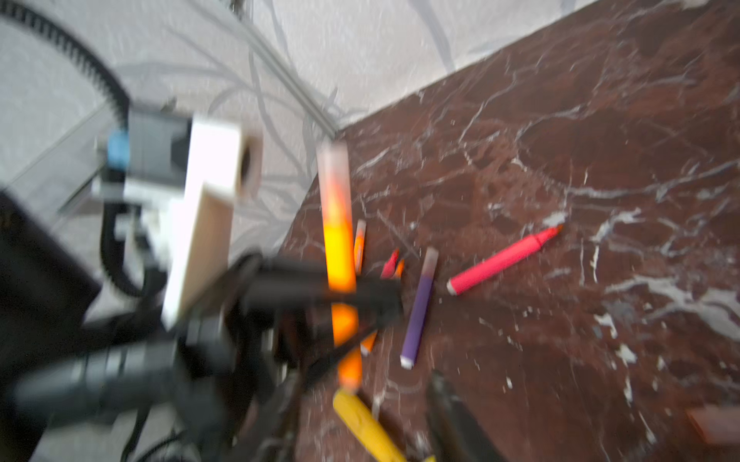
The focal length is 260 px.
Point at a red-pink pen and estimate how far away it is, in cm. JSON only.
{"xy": [500, 260], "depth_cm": 27.0}
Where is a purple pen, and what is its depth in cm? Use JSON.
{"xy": [418, 312], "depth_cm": 29.7}
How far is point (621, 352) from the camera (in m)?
0.191
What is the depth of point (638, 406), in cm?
17.4
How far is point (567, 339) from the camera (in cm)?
21.3
